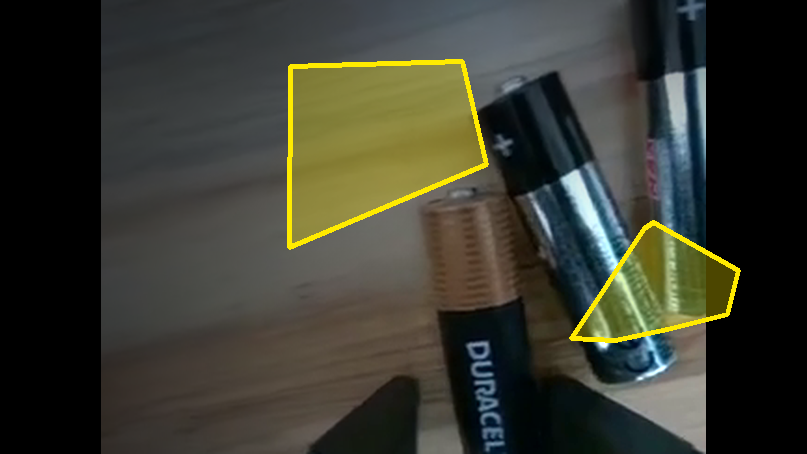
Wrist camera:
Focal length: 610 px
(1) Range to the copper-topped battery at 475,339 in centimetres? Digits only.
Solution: 9.5
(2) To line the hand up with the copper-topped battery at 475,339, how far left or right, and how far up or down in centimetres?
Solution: left by 0.2, then up by 1.7
